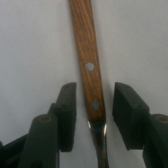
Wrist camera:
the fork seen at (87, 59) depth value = 10.8 cm
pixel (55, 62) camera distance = 12.0 cm
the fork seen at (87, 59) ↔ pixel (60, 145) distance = 6.0 cm
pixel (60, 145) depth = 7.4 cm
